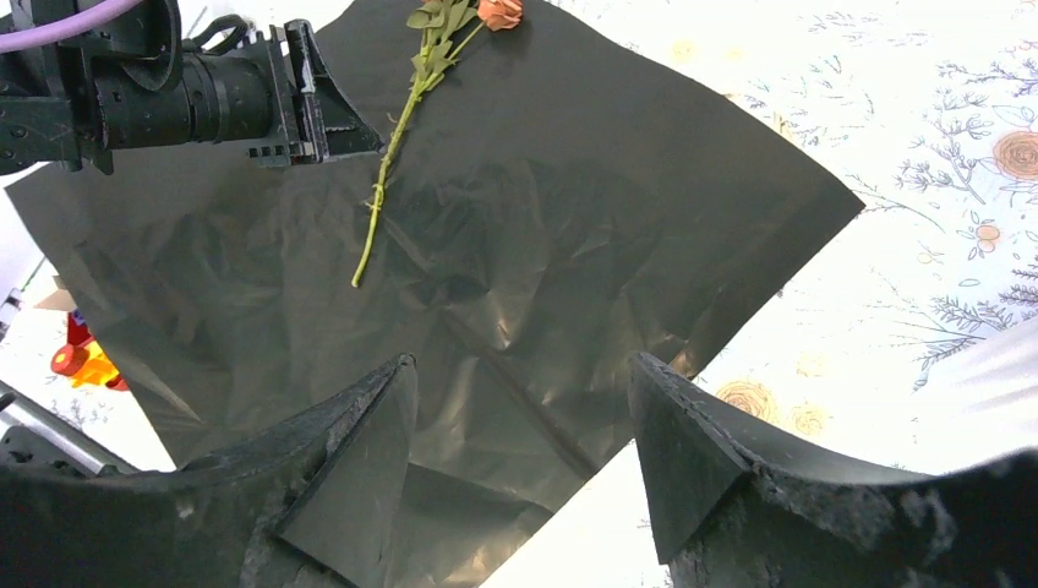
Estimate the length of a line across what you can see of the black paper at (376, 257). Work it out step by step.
Actual span ≈ 51.7 cm
Opposite edges: (173, 458), (601, 37)
Apparent span = √((601 − 173)² + (458 − 37)²) = 600 px
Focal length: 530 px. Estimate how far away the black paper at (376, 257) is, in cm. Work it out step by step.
Depth = focal length × actual span / apparent span = 530 × 51.7 / 600 = 45.7 cm
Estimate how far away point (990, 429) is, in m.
0.316
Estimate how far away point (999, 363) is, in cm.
32.6
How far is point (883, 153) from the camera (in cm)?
38.7
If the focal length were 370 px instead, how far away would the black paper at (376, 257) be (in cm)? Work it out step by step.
Depth = focal length × actual span / apparent span = 370 × 51.7 / 600 = 31.9 cm
